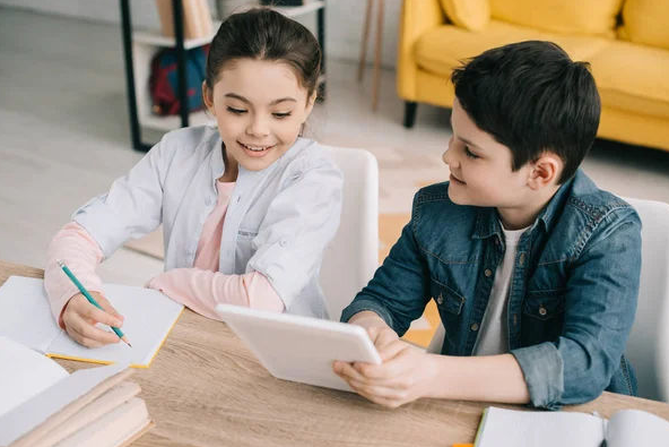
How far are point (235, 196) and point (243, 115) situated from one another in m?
0.16

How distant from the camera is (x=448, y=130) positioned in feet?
12.9

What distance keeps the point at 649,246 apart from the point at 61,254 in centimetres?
96

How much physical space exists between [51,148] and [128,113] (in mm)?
575

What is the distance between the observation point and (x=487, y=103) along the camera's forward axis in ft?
3.49

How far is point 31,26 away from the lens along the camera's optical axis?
5.53 metres

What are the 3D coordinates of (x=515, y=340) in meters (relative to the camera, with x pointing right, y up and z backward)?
(0.30, -0.19, -1.22)

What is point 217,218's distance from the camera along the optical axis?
4.64 ft

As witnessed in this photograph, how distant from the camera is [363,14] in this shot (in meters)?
4.76

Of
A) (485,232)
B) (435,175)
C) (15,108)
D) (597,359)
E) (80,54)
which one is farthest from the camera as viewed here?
(80,54)

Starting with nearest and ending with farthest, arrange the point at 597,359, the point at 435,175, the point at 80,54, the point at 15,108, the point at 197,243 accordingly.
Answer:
the point at 597,359, the point at 197,243, the point at 435,175, the point at 15,108, the point at 80,54

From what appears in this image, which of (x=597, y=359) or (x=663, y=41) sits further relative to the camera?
(x=663, y=41)

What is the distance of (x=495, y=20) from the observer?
12.7 ft

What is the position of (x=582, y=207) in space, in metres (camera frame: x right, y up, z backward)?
(0.37, 0.02, -1.11)

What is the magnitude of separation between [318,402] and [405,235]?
1.32 feet

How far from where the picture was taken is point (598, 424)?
35.2 inches

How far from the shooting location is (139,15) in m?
5.44

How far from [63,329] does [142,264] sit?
1.58 meters

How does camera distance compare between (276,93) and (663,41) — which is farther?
(663,41)

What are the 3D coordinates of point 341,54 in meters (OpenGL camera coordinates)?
(0.05, 1.11, -4.94)

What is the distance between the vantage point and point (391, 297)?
126 cm

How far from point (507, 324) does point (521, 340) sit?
0.04m

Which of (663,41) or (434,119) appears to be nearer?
(663,41)
